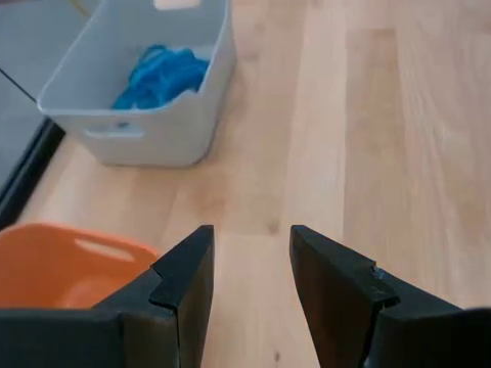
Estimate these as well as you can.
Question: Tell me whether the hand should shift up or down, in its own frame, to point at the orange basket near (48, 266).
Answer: down

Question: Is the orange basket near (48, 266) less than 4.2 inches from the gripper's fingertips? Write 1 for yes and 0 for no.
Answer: 0

